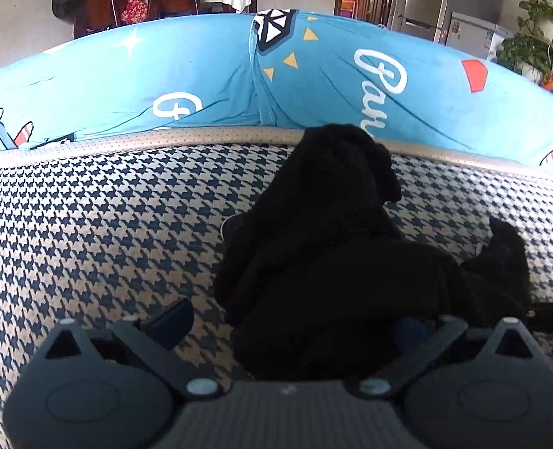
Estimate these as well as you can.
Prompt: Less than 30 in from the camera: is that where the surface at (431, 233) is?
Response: Yep.

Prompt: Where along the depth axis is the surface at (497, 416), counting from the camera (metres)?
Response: 0.038 m.

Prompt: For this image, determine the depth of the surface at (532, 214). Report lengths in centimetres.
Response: 31.7 cm.

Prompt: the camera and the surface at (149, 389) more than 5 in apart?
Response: Nope.

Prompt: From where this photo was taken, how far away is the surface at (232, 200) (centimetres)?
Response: 30.3 cm.

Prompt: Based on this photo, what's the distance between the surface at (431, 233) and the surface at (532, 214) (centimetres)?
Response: 22.6 cm.

